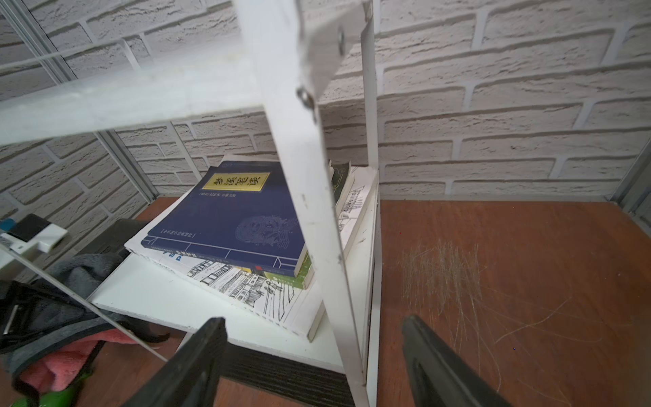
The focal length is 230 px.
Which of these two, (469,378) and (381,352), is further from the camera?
(381,352)

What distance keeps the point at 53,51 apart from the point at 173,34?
390mm

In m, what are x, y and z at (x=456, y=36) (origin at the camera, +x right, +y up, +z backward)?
(0.218, 0.239, -0.353)

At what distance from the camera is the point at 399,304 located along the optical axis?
13.68 inches

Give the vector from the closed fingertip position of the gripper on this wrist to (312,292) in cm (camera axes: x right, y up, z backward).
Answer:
(-0.4, -1.8, -8.9)

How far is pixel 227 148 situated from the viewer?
1.966ft

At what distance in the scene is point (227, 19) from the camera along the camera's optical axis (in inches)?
16.43

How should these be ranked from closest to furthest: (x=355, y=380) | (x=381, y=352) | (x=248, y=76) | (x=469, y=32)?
(x=248, y=76), (x=355, y=380), (x=381, y=352), (x=469, y=32)

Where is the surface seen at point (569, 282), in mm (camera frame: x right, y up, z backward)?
(356, -107, -320)

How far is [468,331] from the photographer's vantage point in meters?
0.304

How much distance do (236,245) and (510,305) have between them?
370mm

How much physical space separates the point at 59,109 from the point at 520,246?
52.8 centimetres

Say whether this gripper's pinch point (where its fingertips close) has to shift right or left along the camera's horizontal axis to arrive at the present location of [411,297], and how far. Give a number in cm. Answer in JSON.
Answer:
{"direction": "right", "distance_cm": 14.5}

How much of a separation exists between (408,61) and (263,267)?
39.4 cm

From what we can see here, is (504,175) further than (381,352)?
Yes

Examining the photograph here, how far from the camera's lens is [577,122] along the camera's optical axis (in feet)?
1.235

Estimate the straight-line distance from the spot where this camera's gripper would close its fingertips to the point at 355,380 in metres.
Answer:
0.087

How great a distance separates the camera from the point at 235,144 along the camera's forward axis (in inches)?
22.92

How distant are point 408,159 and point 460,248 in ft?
0.632

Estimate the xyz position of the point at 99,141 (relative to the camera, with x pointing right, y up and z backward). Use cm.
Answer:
(-57.9, 14.8, -60.6)

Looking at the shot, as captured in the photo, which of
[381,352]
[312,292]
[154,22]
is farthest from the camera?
[154,22]

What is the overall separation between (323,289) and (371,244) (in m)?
0.128

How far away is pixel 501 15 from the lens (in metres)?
0.328

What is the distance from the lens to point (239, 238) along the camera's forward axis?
0.212 metres

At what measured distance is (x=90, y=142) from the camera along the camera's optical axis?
60.8 centimetres

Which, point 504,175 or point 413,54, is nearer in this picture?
point 413,54

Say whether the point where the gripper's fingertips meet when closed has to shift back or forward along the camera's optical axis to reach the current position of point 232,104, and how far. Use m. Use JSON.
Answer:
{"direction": "back", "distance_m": 0.036}
